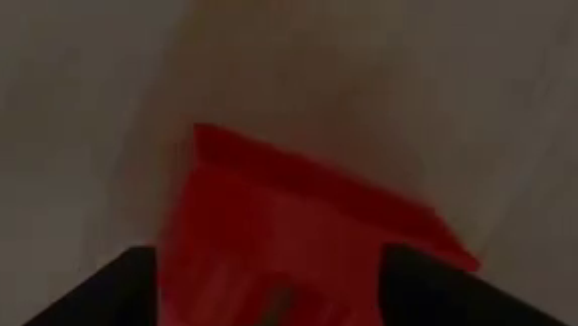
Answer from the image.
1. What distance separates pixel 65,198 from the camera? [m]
0.154 metres
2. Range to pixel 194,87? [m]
0.152 metres
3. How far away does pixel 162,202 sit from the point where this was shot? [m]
0.159 metres
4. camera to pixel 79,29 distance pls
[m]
0.144 metres
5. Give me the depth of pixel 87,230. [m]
0.157 metres
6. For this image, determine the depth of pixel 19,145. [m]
0.149 metres
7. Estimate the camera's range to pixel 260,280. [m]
0.138 metres
